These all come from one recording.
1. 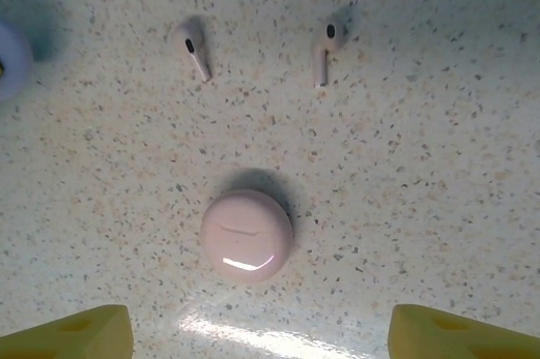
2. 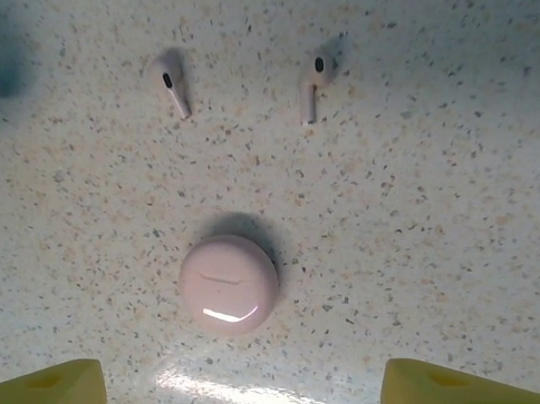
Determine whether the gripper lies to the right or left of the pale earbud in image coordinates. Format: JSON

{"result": "right"}

